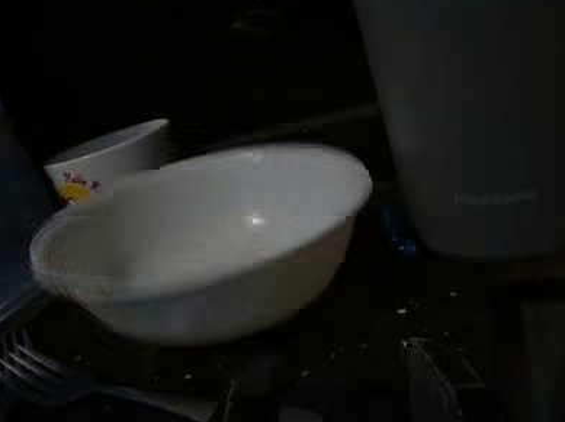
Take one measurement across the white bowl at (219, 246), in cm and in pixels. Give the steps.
Real size: about 14.0 cm
Edge pixels: (50, 291), (361, 210)
Apparent size = sqrt((361 - 50)^2 + (291 - 210)^2) = 321 px
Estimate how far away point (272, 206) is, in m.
0.314
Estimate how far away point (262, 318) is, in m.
0.244
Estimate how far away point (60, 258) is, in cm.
29.0
